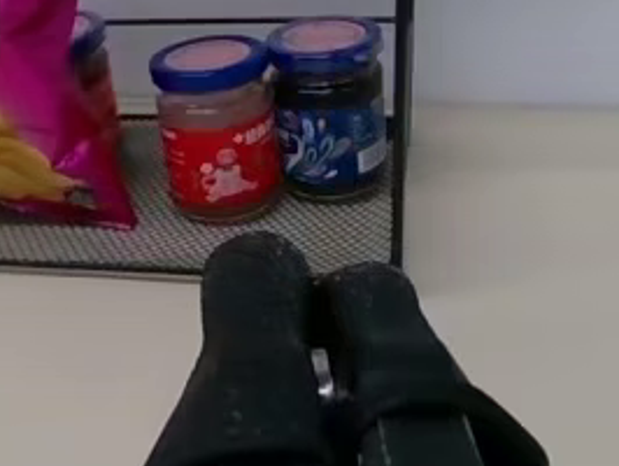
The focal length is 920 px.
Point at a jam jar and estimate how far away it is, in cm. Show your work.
Pixel: (215, 110)
Edge pixels: (206, 37), (226, 220)
Size in the image = √((226 − 206)² + (220 − 37)²) = 184 px
Real size ≈ 9.1 cm
Distance from the camera = focal length × real size ÷ size in the image = 920 × 9.1 ÷ 184 = 45.5 cm
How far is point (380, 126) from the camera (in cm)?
46.0
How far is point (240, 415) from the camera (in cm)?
6.9
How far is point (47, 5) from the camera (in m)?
0.404
